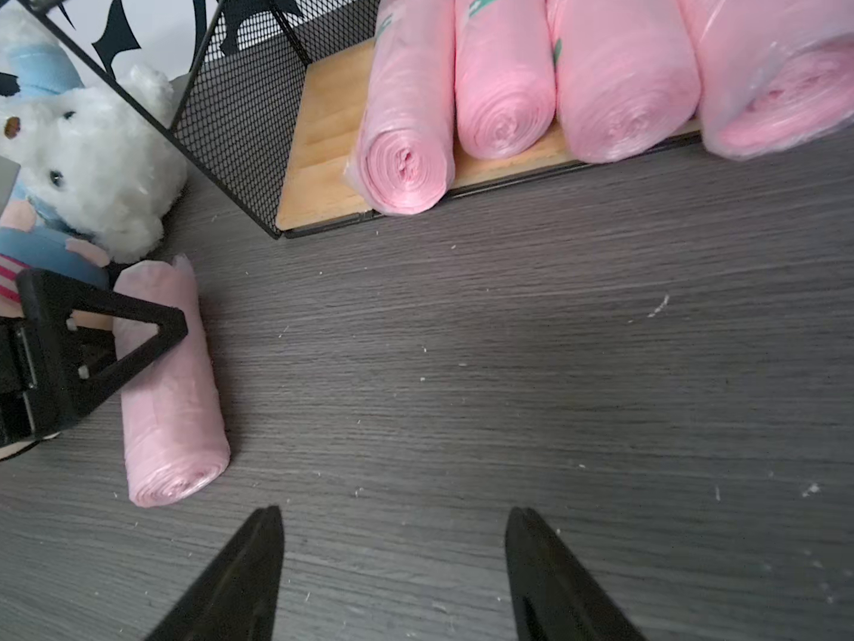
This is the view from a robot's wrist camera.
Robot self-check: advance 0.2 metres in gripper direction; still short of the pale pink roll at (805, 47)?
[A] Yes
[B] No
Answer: B
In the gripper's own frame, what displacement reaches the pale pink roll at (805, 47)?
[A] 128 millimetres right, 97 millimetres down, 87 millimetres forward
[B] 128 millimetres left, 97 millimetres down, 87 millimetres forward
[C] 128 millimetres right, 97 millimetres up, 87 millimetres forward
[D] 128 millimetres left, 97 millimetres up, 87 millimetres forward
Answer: C
